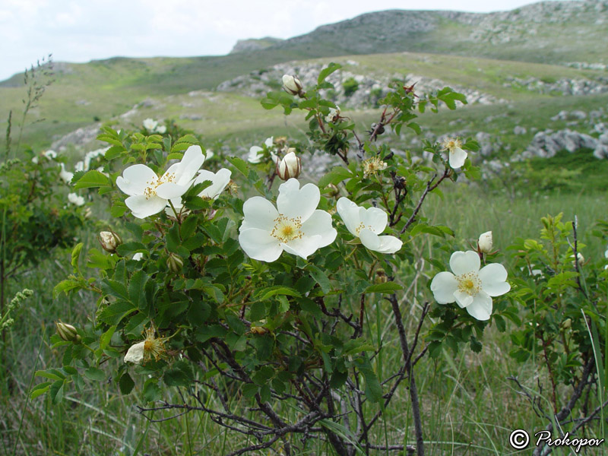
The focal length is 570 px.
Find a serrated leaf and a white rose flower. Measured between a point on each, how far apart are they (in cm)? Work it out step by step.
Serrated leaf: pixel (92, 180), depth ≈ 34.7 cm
White rose flower: pixel (286, 223), depth ≈ 33.4 cm
Offset across the image ≈ 12.1 cm
Depth offset = 34.7 - 33.4 = 1.3 cm
Distance = √(offset across the image² + depth offset²) = √(12.1² + 1.3²) = 12.2 cm
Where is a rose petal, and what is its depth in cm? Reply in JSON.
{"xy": [259, 245], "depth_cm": 32.3}
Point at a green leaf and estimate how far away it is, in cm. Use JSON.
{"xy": [277, 292], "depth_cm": 30.7}
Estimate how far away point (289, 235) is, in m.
0.329
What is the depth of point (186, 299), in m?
0.338
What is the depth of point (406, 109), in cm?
48.0
